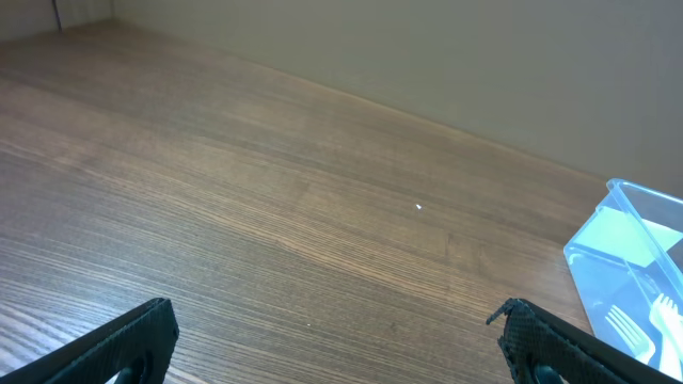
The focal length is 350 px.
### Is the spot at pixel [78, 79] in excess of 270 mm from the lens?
Yes

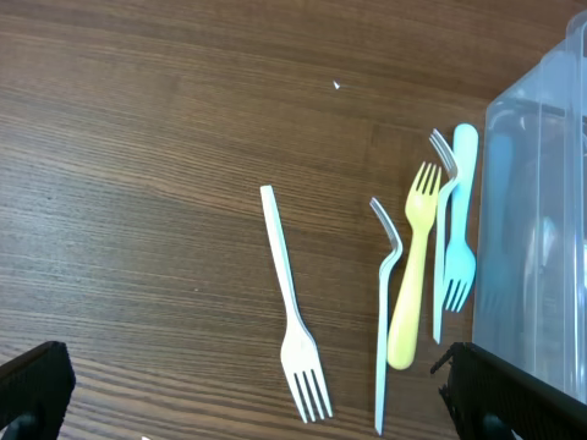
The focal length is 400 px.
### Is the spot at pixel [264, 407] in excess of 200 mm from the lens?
Yes

